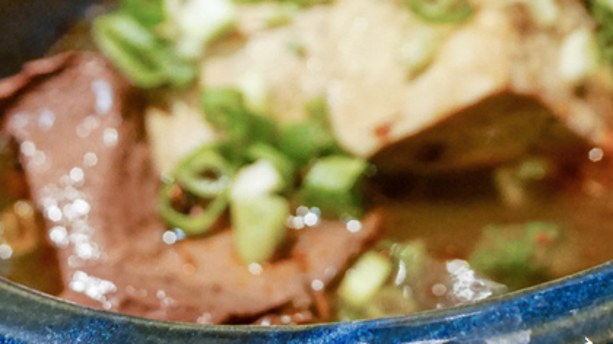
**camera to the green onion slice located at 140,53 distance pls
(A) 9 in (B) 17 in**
(A)

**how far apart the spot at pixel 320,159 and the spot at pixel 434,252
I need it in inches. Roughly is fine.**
1 in

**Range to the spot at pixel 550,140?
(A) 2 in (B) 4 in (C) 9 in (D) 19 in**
(C)

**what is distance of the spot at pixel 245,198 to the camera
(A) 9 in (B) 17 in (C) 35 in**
(A)

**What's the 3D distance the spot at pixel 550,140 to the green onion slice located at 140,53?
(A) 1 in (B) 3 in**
(B)

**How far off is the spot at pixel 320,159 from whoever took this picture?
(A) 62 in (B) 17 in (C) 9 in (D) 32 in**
(C)

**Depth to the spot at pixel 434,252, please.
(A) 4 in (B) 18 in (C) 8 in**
(C)

